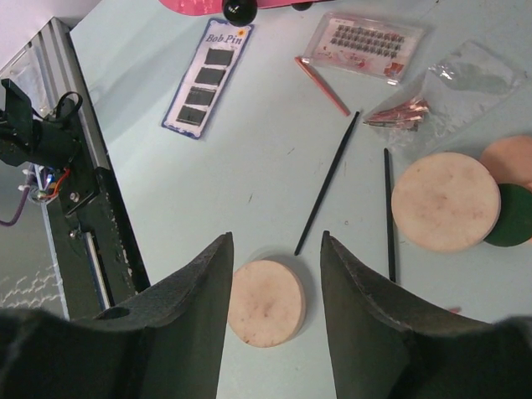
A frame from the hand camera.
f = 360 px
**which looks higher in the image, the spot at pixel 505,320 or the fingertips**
The fingertips.

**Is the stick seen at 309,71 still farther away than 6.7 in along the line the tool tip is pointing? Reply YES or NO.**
YES.

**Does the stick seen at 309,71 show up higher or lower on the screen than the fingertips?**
Higher.

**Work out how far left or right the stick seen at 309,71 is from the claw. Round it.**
Right 4 cm.

